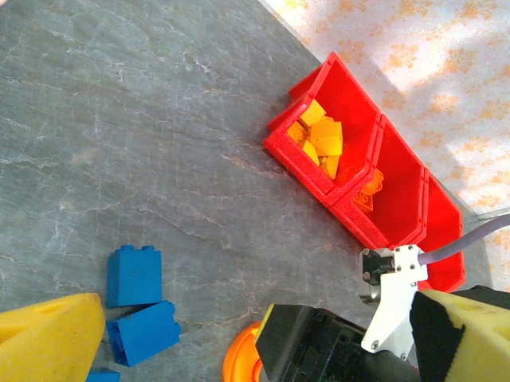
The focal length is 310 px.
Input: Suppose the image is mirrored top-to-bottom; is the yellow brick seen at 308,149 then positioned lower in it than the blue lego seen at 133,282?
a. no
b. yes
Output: b
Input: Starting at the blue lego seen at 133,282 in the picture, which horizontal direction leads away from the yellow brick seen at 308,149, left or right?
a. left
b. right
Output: a
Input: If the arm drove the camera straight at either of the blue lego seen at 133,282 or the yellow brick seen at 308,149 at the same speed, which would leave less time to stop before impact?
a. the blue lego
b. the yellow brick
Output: a
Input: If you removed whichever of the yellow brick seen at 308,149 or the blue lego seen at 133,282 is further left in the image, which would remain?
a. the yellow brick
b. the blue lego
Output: a
